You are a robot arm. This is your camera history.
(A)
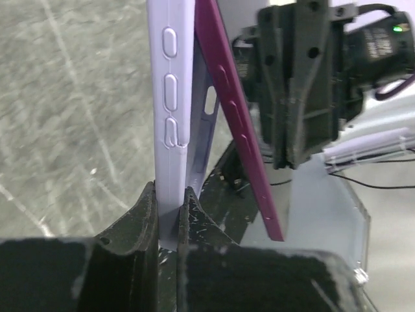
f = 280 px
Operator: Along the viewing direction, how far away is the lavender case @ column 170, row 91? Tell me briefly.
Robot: About 8.7 centimeters.
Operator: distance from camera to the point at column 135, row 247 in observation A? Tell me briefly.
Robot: It's roughly 7.1 centimeters from the lens.
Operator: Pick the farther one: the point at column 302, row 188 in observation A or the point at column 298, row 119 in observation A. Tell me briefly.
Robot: Farther: the point at column 302, row 188 in observation A
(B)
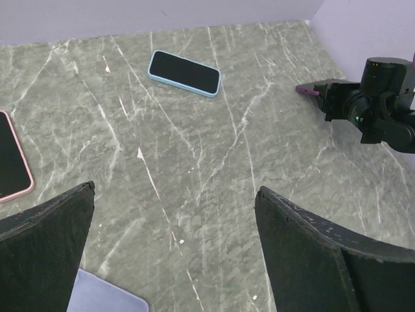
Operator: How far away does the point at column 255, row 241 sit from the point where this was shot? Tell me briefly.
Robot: 48.0 centimeters, roughly.
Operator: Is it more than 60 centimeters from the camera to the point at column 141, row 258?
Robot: No
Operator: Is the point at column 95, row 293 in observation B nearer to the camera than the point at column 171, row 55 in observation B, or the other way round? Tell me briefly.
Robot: Closer: the point at column 95, row 293 in observation B
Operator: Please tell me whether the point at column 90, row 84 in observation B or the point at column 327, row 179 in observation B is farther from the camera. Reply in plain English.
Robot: The point at column 327, row 179 in observation B, by depth.
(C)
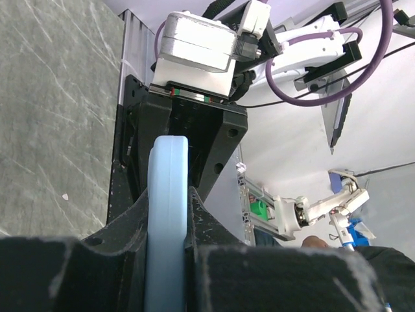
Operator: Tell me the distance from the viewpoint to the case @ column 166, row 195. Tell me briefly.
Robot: 8.7 centimeters from the camera.
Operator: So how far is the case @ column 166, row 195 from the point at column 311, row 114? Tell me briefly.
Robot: approx 149.2 centimeters
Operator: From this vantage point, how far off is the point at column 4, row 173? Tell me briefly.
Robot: 30.1 centimeters, roughly.
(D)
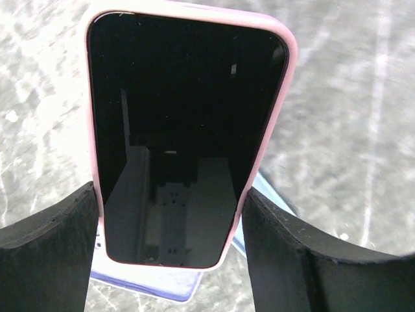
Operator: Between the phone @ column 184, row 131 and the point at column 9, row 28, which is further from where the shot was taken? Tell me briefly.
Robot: The point at column 9, row 28 is further away.
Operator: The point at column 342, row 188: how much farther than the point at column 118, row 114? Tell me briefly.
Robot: 21.6 centimeters more distance.
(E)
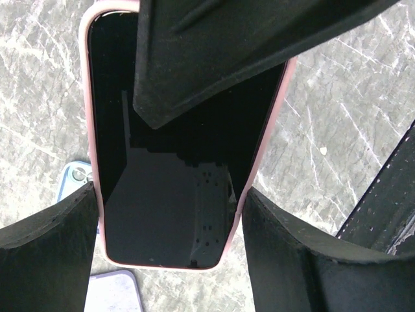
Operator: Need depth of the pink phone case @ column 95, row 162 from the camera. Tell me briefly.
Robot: The depth is 12.1 centimeters.
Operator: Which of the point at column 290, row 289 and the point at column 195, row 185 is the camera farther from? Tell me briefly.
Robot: The point at column 195, row 185 is further away.
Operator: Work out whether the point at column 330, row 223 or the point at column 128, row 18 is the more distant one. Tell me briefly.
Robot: The more distant is the point at column 330, row 223.
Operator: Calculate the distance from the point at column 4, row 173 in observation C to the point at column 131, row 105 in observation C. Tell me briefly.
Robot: It's about 27.2 centimeters.
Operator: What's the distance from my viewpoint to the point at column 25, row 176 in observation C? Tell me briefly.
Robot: 32.2 centimeters from the camera.
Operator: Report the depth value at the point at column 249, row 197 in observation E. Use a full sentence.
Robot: The point at column 249, row 197 in observation E sits about 13.2 centimeters away.
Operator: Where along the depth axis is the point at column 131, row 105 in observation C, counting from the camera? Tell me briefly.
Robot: I'd estimate 53.1 centimeters.
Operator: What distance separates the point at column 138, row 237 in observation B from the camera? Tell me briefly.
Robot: It's 42.1 centimeters away.
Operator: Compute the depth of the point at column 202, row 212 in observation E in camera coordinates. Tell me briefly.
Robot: 14.5 centimeters.
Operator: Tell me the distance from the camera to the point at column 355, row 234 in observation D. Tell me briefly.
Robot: Approximately 34.5 centimeters.
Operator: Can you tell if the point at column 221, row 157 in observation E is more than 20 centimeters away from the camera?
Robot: No
